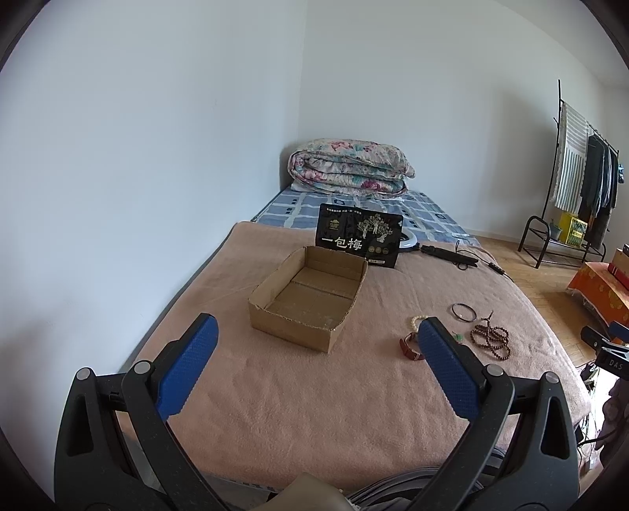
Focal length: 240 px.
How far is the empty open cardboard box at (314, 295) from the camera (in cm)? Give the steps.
Real span ≈ 18.5 cm
Endpoints: (267, 277), (350, 309)
Span in the image = √((350 − 267)² + (309 − 277)²) = 89 px
Depth = focal length × real span ÷ span in the image = 240 × 18.5 ÷ 89 = 49.9 cm
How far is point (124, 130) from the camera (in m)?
0.27
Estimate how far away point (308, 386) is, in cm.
32.9
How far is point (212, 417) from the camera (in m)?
0.26
